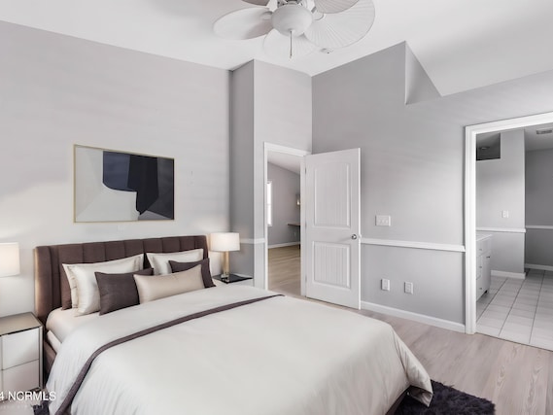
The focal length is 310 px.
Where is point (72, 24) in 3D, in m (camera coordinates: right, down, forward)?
(-1.77, -1.59, 2.69)

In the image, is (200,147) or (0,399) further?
(200,147)

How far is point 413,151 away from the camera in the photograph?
346 cm

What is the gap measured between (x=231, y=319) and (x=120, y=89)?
256cm

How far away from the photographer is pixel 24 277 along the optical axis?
8.48 ft

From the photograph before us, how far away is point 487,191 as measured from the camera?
5.50 m

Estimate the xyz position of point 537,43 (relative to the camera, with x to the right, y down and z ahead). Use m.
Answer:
(2.87, -1.80, 3.33)

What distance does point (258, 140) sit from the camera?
3784mm

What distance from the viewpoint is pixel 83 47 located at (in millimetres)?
2877

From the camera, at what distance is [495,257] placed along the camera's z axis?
550cm

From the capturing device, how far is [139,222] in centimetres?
323

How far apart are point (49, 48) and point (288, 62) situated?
8.11 ft

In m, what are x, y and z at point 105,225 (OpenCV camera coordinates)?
(-1.66, 0.18, 3.00)

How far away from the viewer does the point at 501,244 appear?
539 centimetres

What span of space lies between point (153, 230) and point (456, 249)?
3199 millimetres

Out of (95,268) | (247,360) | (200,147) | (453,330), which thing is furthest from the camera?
(200,147)

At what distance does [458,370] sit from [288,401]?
1891 mm

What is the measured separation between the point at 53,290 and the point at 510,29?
16.4 feet

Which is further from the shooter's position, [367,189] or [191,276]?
[367,189]

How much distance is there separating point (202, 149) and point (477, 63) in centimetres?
362

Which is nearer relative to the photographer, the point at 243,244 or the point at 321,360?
the point at 321,360

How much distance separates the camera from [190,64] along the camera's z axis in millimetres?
3628

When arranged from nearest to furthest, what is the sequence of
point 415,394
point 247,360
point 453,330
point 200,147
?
1. point 247,360
2. point 415,394
3. point 453,330
4. point 200,147
